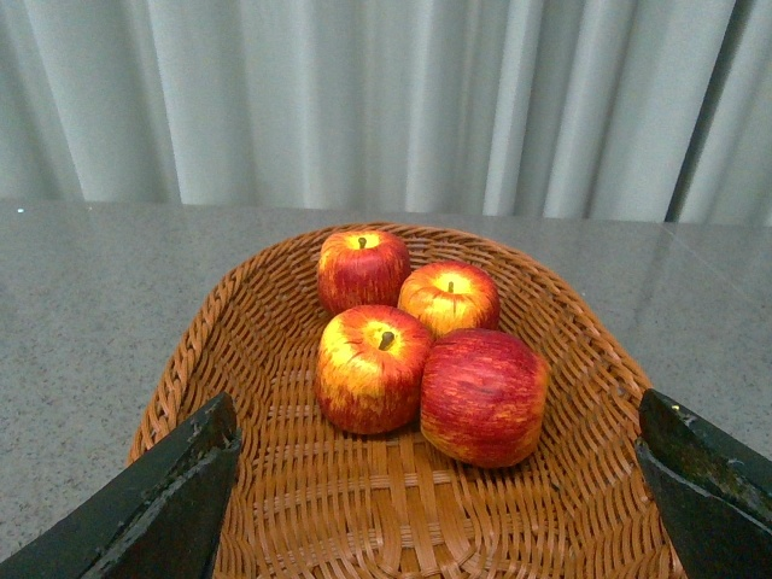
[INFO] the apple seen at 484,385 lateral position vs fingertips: right by 3.6cm
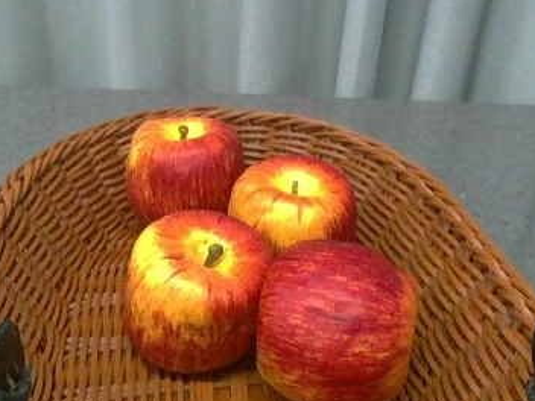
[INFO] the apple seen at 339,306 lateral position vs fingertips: right by 3.7cm
